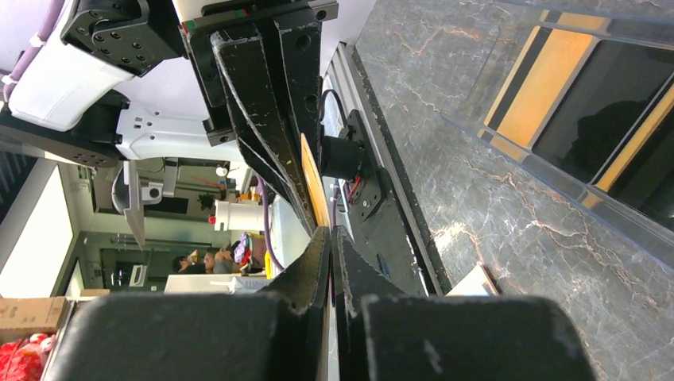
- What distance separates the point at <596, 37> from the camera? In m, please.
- 0.237 m
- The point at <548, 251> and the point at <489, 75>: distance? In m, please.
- 0.175 m
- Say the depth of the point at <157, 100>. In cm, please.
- 72.2 cm
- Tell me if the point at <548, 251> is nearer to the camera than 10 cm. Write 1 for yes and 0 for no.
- 0
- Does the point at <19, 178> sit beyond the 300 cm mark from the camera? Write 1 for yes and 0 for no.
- 1
